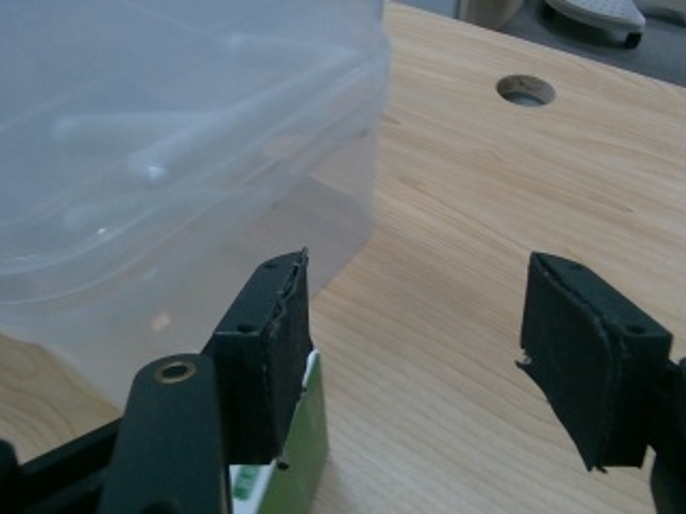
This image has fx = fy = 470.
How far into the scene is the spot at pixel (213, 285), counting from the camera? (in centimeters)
18.3cm
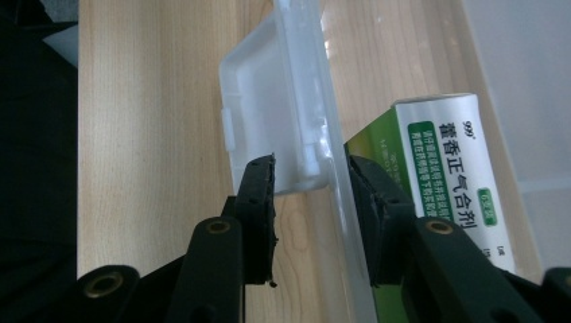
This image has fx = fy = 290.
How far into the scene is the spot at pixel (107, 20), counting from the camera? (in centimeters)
19.7cm
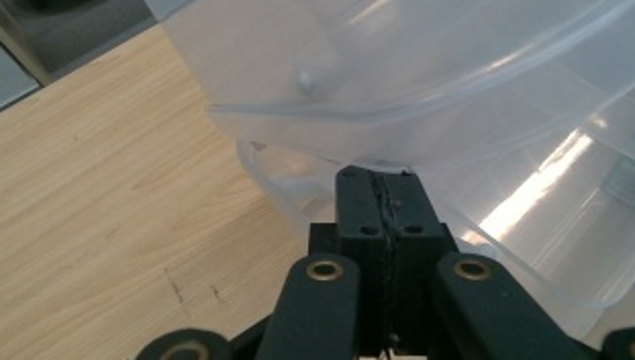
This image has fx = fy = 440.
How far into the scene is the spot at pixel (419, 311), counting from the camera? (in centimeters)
8.1cm
